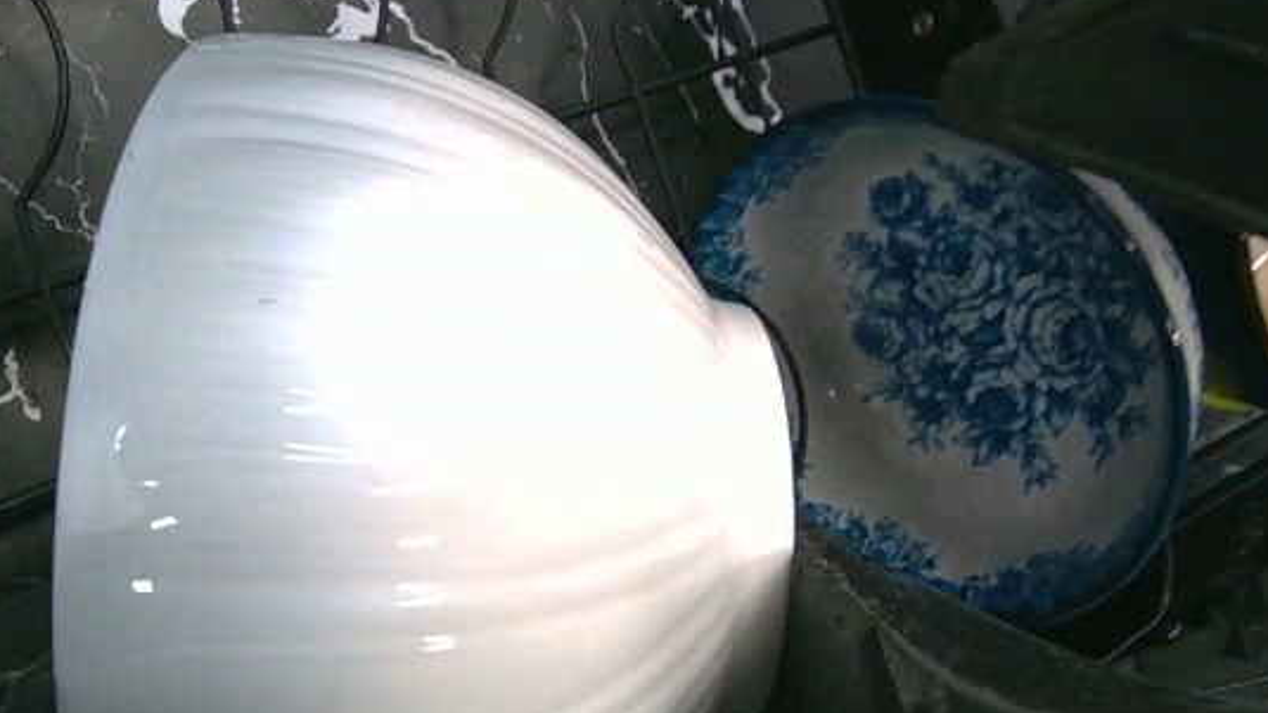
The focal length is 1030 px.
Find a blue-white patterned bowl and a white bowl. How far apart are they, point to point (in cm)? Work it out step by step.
Blue-white patterned bowl: pixel (946, 275), depth ~ 23.1 cm
White bowl: pixel (430, 512), depth ~ 8.0 cm
Gap across the image ~ 11.1 cm
Depth gap = 23.1 - 8.0 = 15.1 cm
Straight-line distance = sqrt(gap across the image**2 + depth gap**2) = sqrt(11.1**2 + 15.1**2) = 18.7 cm
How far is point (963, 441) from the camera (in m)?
0.234
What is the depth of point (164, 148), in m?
0.088
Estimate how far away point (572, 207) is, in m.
0.101
